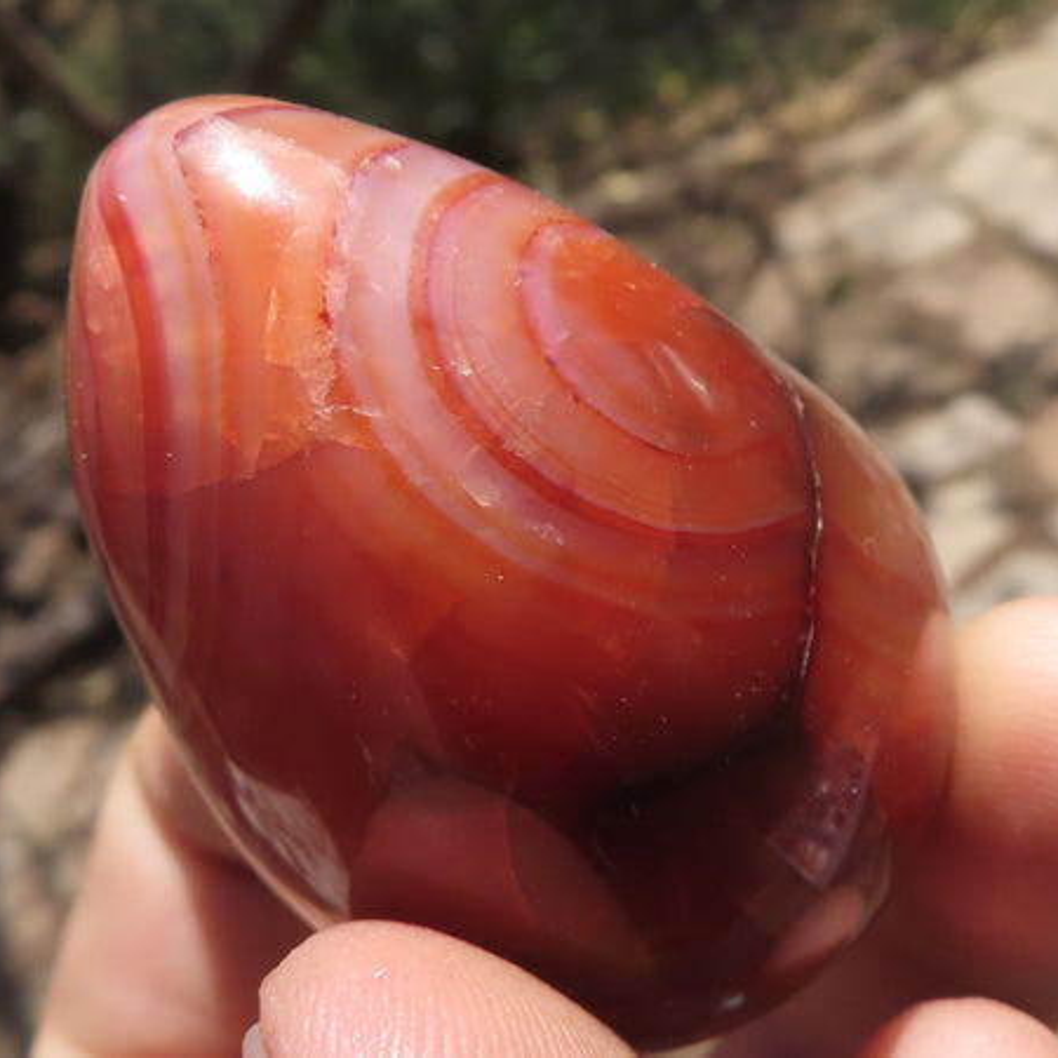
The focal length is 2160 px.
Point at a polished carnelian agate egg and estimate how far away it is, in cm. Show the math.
Position in the image: (492, 570)
Edge pixels: (97, 168), (859, 929)
Apparent size = √((859 − 97)² + (929 − 168)²) = 1077 px
True size ≈ 4.8 cm
Depth = focal length × true size / apparent size = 2160 × 4.8 / 1077 = 9.6 cm
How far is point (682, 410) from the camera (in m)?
0.097
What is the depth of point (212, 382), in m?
0.095
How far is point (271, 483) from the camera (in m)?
0.094
